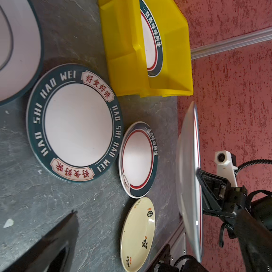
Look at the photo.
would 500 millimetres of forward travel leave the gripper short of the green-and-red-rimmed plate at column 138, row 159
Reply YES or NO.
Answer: NO
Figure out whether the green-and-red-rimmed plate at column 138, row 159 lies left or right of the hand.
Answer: left
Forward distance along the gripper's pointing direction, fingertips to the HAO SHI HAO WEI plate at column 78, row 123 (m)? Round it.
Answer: 0.18 metres
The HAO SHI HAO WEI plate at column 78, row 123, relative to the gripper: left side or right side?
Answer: left
